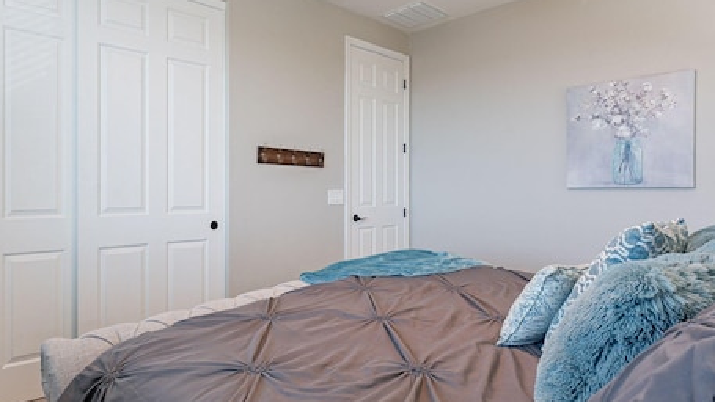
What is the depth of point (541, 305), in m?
1.23
